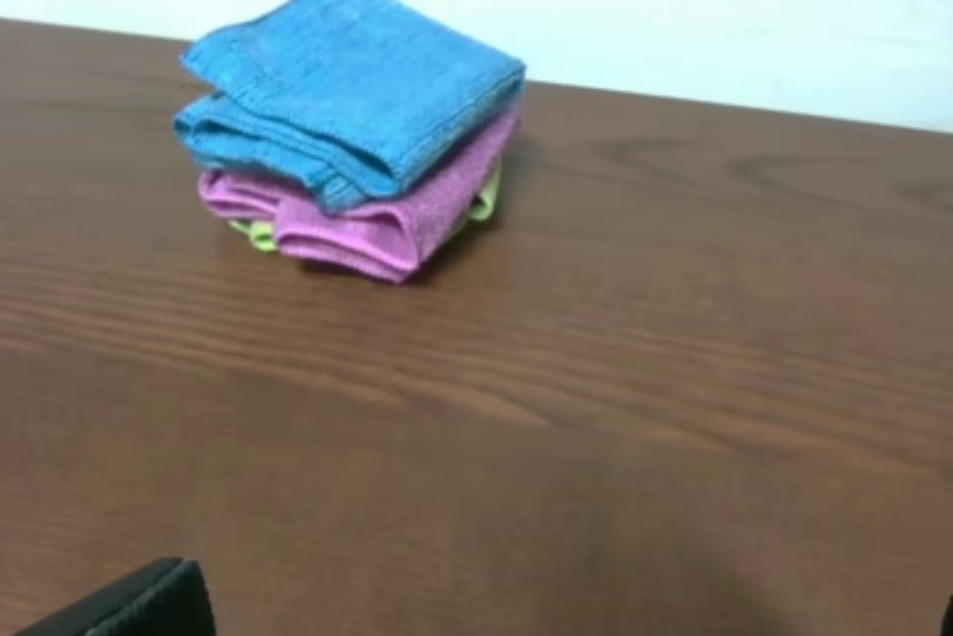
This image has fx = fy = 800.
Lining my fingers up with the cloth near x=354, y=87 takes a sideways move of 10 cm to the left.
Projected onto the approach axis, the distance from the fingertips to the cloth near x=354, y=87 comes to 32 cm.
